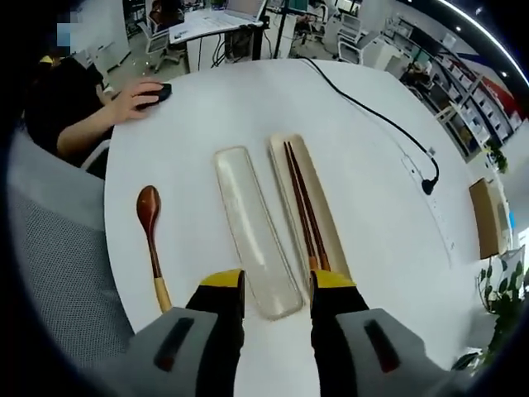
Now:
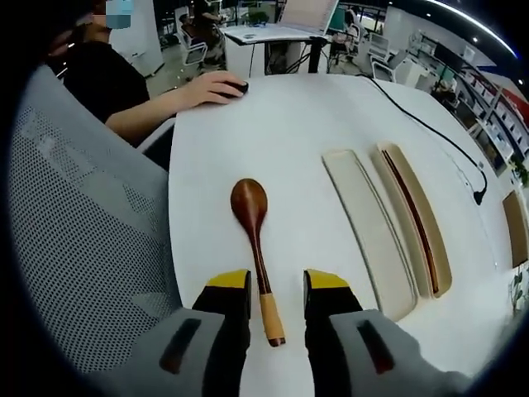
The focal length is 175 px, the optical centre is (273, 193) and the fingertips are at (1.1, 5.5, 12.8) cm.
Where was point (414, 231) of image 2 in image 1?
[300, 226]
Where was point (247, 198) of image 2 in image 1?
[144, 203]
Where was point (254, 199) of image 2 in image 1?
[148, 203]
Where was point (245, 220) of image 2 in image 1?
[143, 221]
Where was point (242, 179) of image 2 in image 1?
[145, 187]
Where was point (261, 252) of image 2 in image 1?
[155, 246]
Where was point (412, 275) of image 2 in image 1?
[293, 271]
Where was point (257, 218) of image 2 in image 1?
[151, 219]
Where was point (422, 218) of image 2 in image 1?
[317, 211]
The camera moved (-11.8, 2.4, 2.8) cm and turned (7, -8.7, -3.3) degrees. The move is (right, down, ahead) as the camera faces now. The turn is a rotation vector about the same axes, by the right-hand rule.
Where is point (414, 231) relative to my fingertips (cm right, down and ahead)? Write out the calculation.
Match in image 1: (300, 226)
Lens distortion: too large to triangulate
Estimated depth ~ 16.6 cm
Right of the camera ~ 18.0 cm
Down from the camera ~ 4.9 cm
From the fingertips = (right, down, depth) - fingertips = (18.0, 4.9, 16.6) - (1.1, 5.5, 12.8) = (16.9, -0.6, 3.8) cm
Between the fingers? no
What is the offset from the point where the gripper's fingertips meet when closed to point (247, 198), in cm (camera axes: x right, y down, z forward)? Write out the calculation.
Match in image 1: (144, 203)
Lens distortion: too large to triangulate
Estimated depth ~ 18.7 cm
Right of the camera = (x - centre x) * depth / focal length = (247 - 273) * 18.7 / 175 = -2.8 cm
Down from the camera = (y - centre y) * depth / focal length = (198 - 193) * 18.7 / 175 = 0.5 cm
From the fingertips = (right, down, depth) - fingertips = (-2.8, 0.5, 18.7) - (1.1, 5.5, 12.8) = (-3.9, -5.0, 5.9) cm
Between the fingers? no
